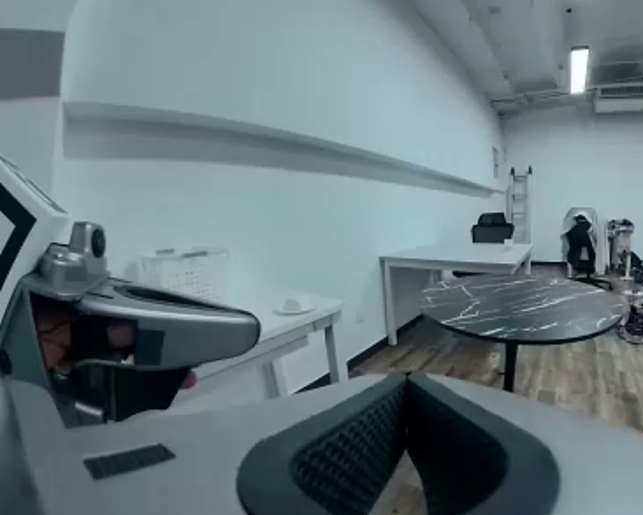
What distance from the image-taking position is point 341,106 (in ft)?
4.678

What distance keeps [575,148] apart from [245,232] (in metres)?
5.236

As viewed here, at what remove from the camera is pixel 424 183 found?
7.706 feet

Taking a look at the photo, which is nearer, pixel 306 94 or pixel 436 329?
pixel 306 94

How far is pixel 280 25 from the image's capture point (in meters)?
1.115

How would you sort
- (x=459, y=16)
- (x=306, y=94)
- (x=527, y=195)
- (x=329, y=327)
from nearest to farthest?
(x=329, y=327), (x=306, y=94), (x=459, y=16), (x=527, y=195)

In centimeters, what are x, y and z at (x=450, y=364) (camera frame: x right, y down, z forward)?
(84.0, 76.3, 160.4)

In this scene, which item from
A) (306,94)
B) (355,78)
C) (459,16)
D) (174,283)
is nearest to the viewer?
(174,283)

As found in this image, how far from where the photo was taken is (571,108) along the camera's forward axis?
9.300ft

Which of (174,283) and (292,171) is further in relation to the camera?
(292,171)

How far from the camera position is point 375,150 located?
1.638 metres

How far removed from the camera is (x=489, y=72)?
2653 mm

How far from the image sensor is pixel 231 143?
1.211 metres

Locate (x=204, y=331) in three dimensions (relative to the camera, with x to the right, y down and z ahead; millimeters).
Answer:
(-67, 41, 153)

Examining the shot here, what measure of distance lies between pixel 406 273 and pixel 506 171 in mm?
3688

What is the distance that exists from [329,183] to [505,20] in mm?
2880

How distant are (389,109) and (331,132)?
2.121 feet

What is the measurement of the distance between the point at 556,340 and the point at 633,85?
15.061ft

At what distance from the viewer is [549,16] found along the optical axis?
1.463 meters

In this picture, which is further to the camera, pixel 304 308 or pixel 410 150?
pixel 410 150

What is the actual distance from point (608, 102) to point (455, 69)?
9.152 ft

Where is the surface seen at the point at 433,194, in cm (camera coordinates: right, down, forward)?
(111.3, -65.2, 247.4)

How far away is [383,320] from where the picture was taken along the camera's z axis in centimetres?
203.5
